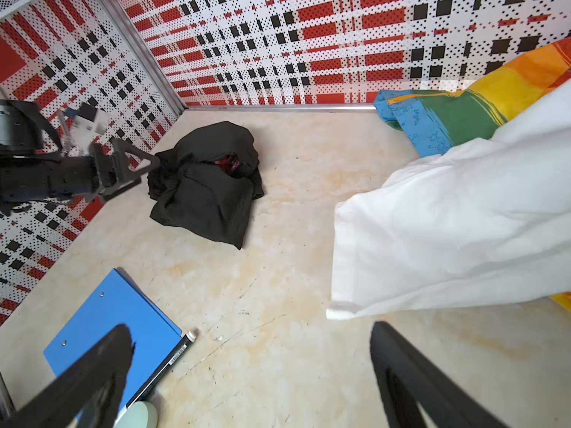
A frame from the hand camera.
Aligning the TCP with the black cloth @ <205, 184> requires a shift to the left.
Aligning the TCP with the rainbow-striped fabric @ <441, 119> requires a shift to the right.
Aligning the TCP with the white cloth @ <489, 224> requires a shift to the right.
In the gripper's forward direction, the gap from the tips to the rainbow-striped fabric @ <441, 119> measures 312 millimeters.
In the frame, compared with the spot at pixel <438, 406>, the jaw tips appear higher.
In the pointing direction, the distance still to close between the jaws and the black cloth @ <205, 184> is 357 millimeters.
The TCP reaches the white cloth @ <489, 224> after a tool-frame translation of 223 millimeters right, 44 millimeters down and 138 millimeters forward.
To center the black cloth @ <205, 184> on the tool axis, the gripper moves 83 millimeters left and 105 millimeters down.
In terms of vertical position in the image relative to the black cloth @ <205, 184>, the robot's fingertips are further down.
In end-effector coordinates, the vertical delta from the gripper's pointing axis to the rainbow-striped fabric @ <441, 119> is 11 millimeters up.
